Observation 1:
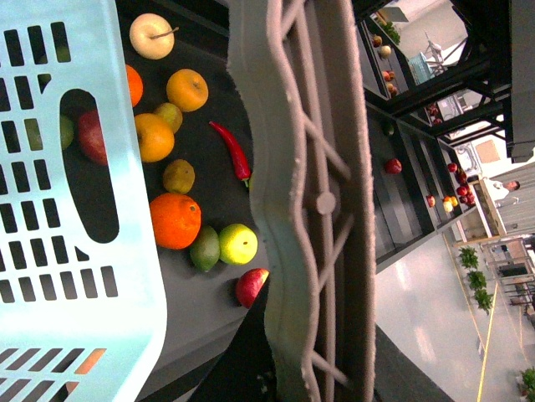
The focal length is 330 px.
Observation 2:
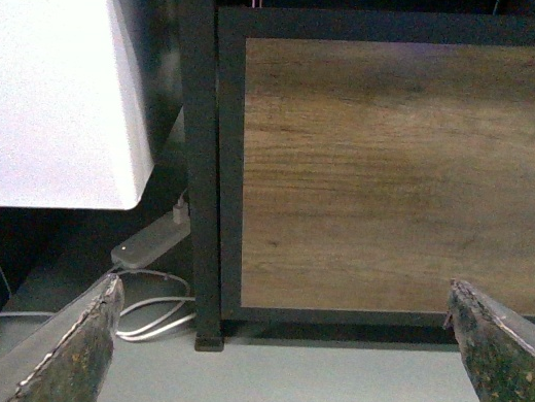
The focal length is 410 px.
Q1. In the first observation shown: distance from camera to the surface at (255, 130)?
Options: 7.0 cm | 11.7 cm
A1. 7.0 cm

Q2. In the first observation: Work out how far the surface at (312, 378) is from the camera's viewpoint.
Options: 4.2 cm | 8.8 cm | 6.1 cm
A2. 6.1 cm

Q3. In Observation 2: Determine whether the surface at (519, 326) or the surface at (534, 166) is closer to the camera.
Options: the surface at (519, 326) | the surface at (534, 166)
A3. the surface at (519, 326)

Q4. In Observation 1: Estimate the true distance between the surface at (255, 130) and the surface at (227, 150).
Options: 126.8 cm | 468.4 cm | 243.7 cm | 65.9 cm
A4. 65.9 cm

